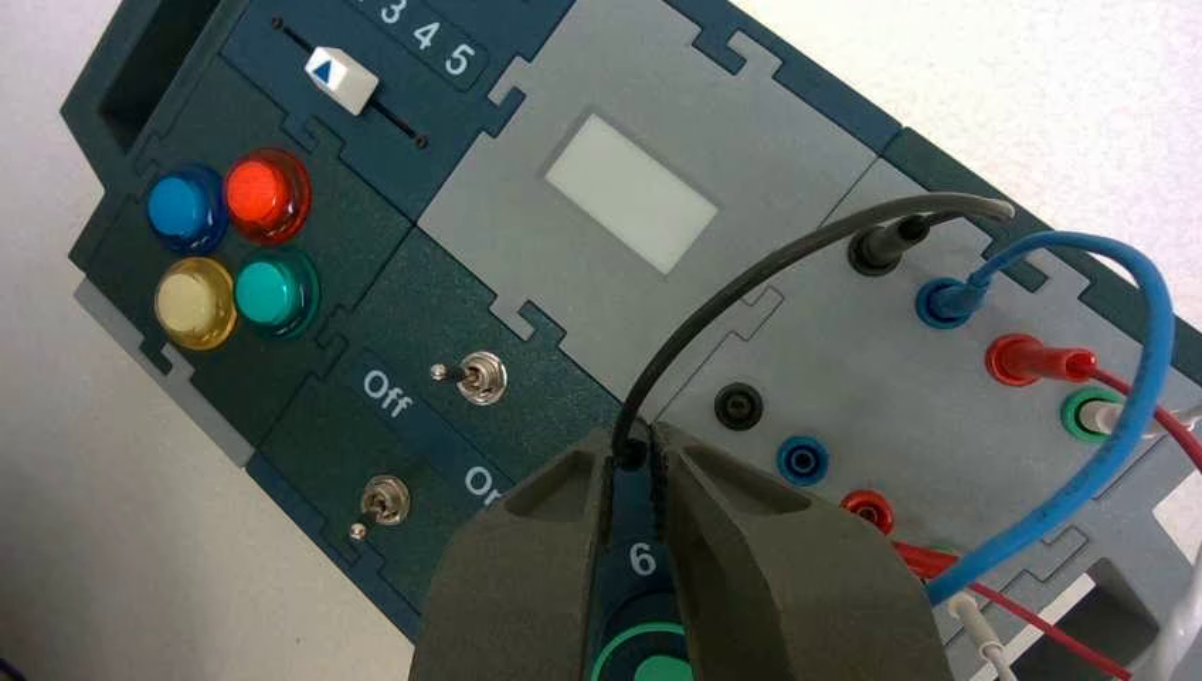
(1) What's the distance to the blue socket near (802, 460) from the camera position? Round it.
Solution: 17 cm
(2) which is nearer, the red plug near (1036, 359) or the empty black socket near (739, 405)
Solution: The red plug
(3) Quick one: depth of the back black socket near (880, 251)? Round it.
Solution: 15 cm
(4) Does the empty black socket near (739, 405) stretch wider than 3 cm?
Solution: No
